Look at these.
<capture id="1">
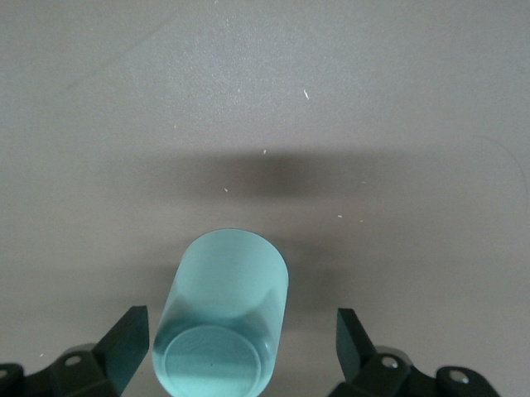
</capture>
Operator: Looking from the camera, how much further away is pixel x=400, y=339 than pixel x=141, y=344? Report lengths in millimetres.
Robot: 85 millimetres
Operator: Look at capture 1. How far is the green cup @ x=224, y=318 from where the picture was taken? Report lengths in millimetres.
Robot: 136 millimetres
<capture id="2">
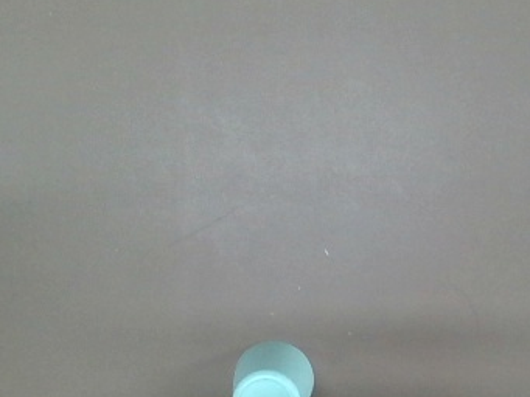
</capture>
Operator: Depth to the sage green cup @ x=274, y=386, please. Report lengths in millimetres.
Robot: 471 millimetres
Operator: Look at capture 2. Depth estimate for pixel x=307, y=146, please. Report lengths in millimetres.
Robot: 564 millimetres
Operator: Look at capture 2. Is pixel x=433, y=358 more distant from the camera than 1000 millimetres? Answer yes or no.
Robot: No
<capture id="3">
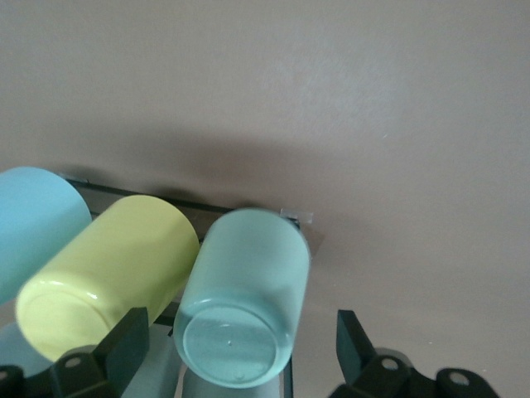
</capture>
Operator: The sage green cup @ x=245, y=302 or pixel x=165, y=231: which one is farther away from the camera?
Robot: Pixel x=165, y=231
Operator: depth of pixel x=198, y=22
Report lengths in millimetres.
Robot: 260 millimetres
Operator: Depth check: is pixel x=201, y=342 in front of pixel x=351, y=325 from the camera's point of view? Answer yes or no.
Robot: No
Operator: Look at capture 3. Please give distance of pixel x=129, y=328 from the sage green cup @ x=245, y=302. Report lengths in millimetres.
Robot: 51 millimetres
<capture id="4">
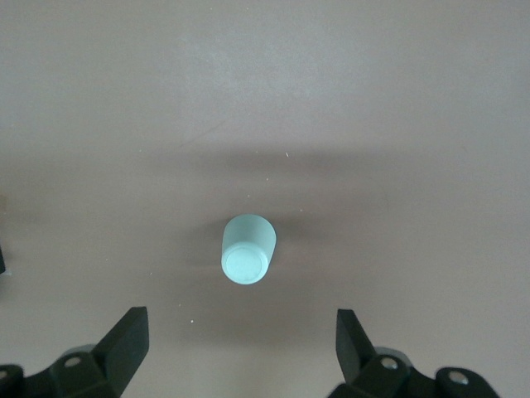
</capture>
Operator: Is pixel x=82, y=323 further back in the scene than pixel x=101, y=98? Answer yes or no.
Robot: Yes
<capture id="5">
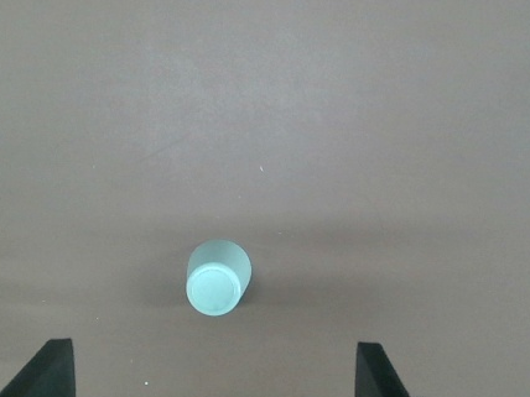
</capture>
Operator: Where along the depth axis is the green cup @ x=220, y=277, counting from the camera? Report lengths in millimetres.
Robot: 486 millimetres
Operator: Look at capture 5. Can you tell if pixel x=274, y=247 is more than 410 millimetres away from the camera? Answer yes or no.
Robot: Yes
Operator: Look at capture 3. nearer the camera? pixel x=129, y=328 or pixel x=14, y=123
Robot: Pixel x=129, y=328
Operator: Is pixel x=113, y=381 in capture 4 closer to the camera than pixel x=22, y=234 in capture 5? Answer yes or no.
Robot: Yes
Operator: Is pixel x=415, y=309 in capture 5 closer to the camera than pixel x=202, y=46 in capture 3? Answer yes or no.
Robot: No
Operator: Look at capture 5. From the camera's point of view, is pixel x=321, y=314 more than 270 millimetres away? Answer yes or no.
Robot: Yes
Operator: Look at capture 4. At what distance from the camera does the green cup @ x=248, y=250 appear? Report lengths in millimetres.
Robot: 372 millimetres
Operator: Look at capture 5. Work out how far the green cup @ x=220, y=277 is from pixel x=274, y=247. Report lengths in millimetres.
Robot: 106 millimetres
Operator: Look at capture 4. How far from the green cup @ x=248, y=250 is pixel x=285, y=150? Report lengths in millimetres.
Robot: 142 millimetres
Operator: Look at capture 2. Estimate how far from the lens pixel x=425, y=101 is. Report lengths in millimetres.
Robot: 556 millimetres
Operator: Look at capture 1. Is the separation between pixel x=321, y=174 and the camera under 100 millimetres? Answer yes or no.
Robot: No
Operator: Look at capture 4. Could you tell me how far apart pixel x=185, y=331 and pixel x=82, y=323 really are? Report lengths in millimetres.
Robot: 166 millimetres
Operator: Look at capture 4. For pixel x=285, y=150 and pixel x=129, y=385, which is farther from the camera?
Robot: Pixel x=129, y=385
